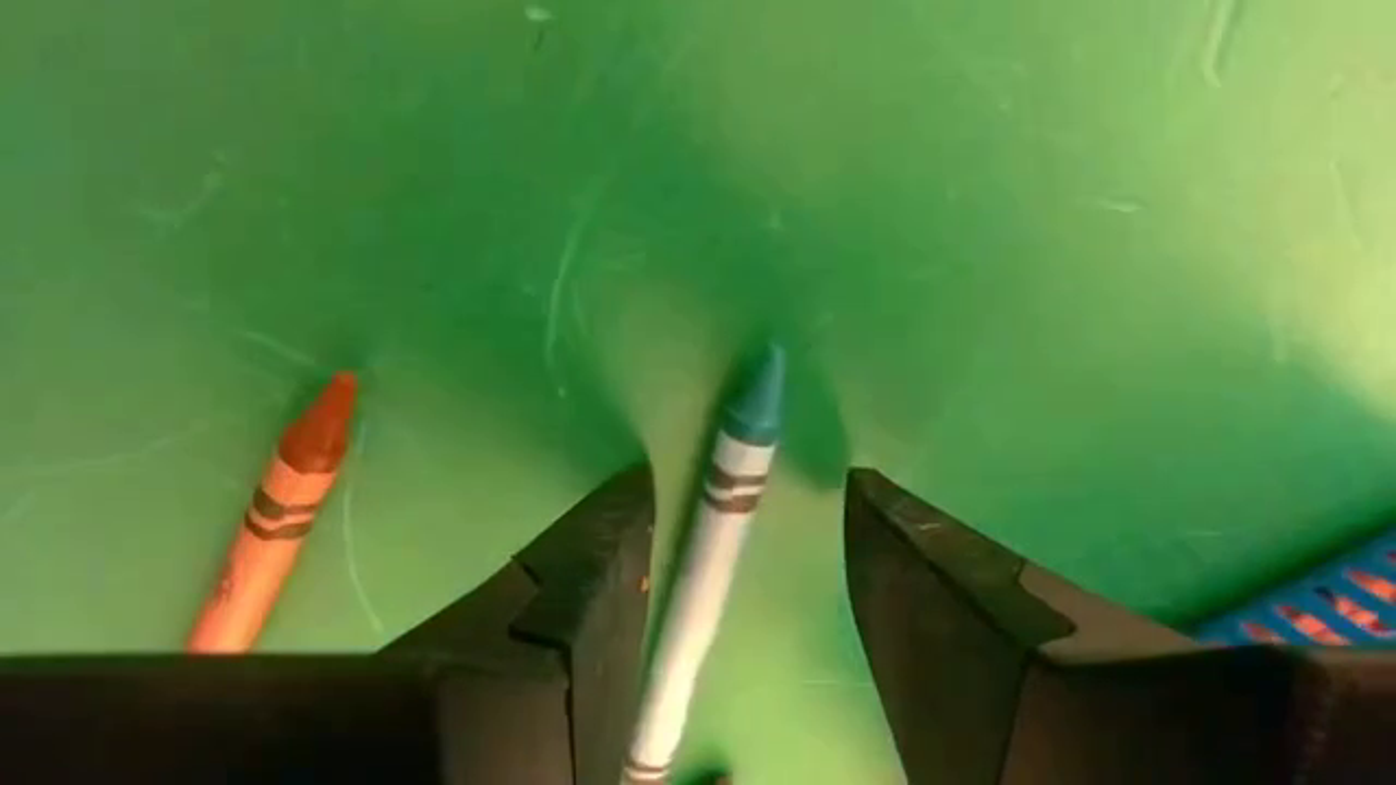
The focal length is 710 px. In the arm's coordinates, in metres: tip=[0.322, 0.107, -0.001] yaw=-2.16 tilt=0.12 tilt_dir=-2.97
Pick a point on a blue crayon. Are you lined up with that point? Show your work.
Blue crayon: at (709, 548)
Where the gripper would land: (763, 507)
Offset right in the picture ≈ -0.009 m
Offset up in the picture ≈ -0.003 m
Picture right, in the arm's axes = (cos(yaw), sin(yaw)) = (cos(-2.16), sin(-2.16)) = (-0.556, -0.831)
Picture up, in the arm's axes = (-sin(yaw), cos(yaw)) = (0.831, -0.556)
Move = offset right × picture right + offset up × picture up = -0.009 × (-0.556, -0.831) + (-0.003) × (0.831, -0.556) = (0.003, 0.009) m
Target = tip + move = (0.322, 0.107) + (0.003, 0.009) = (0.325, 0.116) m
Length of the move = √(0.003² + 0.009²) = 0.009 m
Lined up (within 0.02 m)? 0.009 < 0.02, so yes
